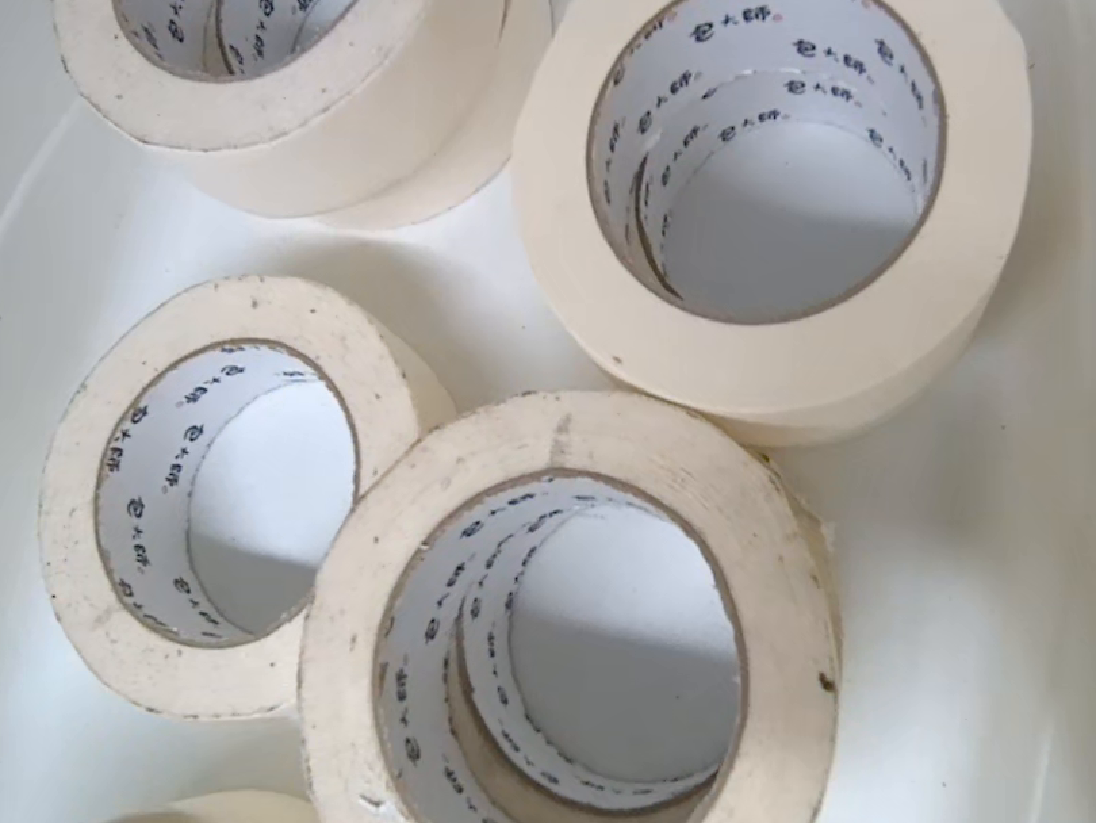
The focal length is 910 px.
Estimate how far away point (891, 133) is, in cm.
25.7
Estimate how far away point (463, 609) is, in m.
0.233
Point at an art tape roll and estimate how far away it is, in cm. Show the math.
Position in the image: (803, 11)
Endpoints: (549, 48), (1002, 263)
Size in pixels = √((1002 − 549)² + (263 − 48)²) = 501 px
Real size ≈ 11.4 cm
Depth = focal length × real size ÷ size in pixels = 910 × 11.4 ÷ 501 = 20.7 cm
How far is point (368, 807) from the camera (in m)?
0.193
